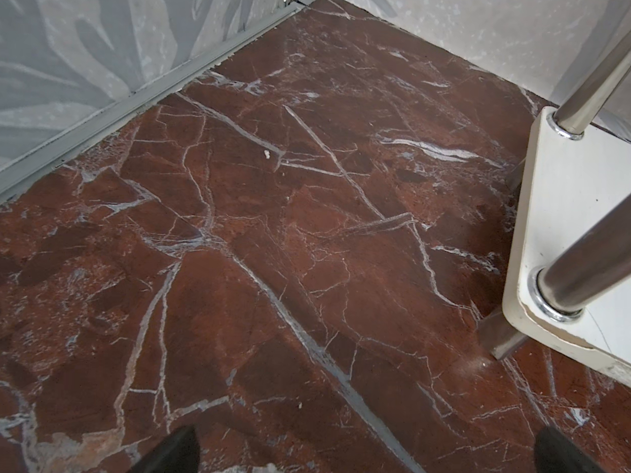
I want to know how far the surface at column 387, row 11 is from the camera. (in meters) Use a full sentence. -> The camera sees the surface at column 387, row 11 at a depth of 0.477 m.
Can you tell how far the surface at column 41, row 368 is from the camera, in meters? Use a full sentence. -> The camera sees the surface at column 41, row 368 at a depth of 0.189 m.
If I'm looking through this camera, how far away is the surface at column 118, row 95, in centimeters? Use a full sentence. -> From where the picture was taken, the surface at column 118, row 95 is about 37.6 cm away.
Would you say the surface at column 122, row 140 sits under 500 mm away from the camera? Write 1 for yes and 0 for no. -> 1
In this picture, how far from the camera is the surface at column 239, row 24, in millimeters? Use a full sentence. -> Measured from the camera, the surface at column 239, row 24 is 477 mm away.
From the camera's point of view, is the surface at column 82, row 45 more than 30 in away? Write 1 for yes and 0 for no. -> 0
